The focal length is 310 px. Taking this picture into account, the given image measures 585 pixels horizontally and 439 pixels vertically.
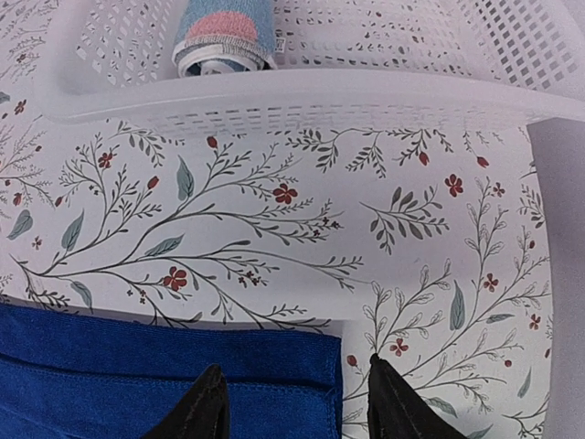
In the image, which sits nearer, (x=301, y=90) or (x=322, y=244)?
(x=301, y=90)

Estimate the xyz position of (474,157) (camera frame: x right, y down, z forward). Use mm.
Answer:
(146, -48, 220)

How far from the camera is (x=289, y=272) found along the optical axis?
193 mm

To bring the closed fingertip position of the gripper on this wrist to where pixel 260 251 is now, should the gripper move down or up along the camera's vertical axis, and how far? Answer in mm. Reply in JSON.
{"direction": "up", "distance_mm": 31}

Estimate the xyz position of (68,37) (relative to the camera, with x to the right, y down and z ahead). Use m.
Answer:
(-0.114, -0.091, 0.111)

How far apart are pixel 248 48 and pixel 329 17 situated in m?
0.122

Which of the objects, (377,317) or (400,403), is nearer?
(400,403)

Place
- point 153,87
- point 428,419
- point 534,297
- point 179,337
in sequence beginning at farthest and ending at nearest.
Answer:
1. point 534,297
2. point 179,337
3. point 153,87
4. point 428,419

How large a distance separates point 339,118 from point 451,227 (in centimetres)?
11.1

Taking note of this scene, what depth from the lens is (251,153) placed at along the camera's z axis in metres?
0.209

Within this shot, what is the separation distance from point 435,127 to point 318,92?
0.157m

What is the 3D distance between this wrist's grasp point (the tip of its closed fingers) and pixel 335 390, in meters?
0.096

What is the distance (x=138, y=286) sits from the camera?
0.185 metres

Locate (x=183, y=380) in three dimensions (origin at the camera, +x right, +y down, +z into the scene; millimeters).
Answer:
(-70, 103, 169)

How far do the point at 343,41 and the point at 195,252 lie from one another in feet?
0.671

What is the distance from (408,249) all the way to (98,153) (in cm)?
23.8

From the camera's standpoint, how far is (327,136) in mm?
215

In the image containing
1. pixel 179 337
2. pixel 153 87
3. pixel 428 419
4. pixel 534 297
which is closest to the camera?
pixel 428 419

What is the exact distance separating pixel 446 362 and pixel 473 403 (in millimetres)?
46

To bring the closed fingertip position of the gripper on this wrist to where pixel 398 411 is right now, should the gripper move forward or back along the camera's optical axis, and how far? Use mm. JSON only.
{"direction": "back", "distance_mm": 30}

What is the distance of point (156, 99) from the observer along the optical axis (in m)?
0.100

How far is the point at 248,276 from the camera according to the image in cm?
19.1

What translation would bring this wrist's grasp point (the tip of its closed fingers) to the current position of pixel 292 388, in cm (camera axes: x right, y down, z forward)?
(-0.2, 5.0, 7.5)

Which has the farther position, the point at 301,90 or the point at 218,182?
the point at 218,182

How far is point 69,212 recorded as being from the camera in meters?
0.192

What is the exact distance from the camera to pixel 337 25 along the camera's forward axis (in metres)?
0.237

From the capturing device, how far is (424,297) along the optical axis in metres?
0.194
